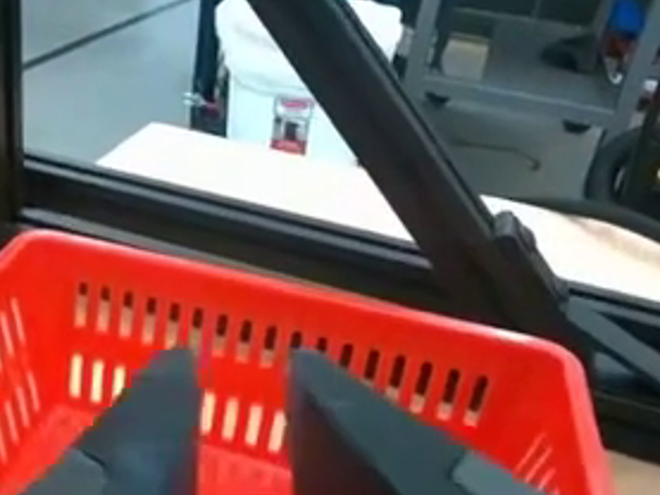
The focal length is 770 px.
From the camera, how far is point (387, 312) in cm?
21.0

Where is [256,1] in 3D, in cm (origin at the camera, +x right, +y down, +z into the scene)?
(-2.2, -7.3, 22.9)

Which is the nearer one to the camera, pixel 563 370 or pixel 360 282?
pixel 563 370

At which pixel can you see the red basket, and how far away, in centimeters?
(241,384), 22.0 centimeters

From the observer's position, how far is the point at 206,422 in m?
0.23

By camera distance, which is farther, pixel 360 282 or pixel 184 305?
pixel 360 282

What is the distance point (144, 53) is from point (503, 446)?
3.16 m

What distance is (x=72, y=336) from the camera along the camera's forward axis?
0.22 meters

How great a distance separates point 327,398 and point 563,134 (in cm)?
328.0

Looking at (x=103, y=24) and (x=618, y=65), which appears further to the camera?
(x=103, y=24)

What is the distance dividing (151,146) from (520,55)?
257.6 cm

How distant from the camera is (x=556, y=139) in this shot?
3.15 m

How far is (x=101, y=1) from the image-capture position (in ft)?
11.60

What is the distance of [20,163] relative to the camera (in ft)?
0.94

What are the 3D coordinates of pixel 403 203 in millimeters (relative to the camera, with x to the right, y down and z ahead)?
(21, -13, 245)

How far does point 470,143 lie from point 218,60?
1.04 metres

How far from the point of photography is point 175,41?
335.1 cm

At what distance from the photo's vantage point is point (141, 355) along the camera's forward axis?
220mm
